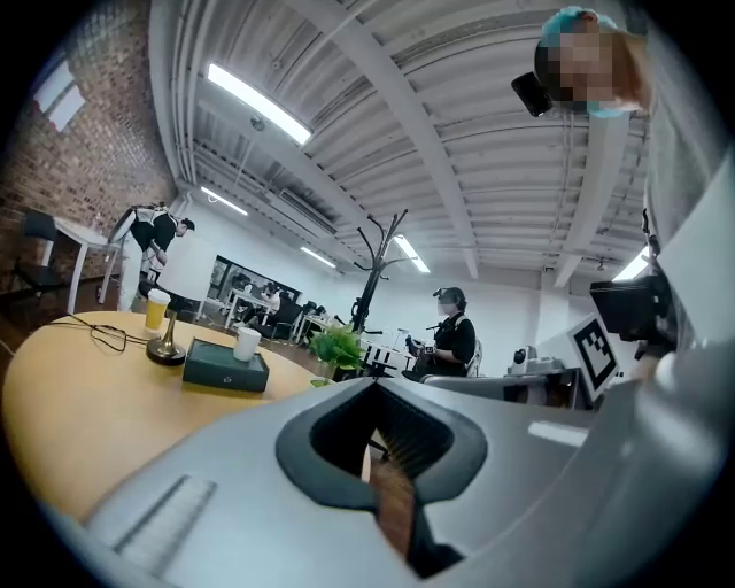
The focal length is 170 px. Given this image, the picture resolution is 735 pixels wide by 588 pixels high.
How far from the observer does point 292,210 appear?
315.0 centimetres

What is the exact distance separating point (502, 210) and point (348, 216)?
7.968ft

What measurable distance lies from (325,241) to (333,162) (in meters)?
2.667

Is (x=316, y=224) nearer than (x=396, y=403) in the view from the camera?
No

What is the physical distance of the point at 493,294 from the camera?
3.158 metres

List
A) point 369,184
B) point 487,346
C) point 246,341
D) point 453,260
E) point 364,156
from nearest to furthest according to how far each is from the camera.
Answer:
1. point 246,341
2. point 364,156
3. point 369,184
4. point 487,346
5. point 453,260

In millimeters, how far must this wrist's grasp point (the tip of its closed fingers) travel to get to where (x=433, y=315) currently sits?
3908

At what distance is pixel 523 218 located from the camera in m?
1.837

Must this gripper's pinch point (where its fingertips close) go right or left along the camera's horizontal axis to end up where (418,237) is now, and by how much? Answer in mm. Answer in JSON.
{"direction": "right", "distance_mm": 947}

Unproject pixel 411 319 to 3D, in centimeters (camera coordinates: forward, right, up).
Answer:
(398.0, 94.4, -63.6)

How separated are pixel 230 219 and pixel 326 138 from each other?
406.4cm

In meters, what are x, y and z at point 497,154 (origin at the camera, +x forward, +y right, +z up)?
(1.256, 1.291, 1.416)

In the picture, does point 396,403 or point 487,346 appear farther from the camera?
point 487,346

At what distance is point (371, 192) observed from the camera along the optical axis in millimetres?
2569

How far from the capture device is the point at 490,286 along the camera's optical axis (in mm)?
3220

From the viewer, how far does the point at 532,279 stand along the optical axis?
2757 mm

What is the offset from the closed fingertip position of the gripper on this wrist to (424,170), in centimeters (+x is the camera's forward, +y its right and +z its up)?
(174.5, 65.0, 157.6)

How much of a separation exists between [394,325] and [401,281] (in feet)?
3.716

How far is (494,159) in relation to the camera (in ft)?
4.338

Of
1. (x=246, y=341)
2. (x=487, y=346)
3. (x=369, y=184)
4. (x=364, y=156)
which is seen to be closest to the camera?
(x=246, y=341)

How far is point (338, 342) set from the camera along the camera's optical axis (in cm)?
50.2

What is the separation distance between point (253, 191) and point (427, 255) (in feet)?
13.117

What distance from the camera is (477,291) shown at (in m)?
3.366

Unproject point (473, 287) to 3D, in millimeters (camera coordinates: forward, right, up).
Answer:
(3424, 2197, 109)

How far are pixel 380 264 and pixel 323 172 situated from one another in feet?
7.554

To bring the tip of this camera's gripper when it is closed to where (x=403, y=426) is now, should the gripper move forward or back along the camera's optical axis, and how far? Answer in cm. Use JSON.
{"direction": "back", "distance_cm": 2.7}
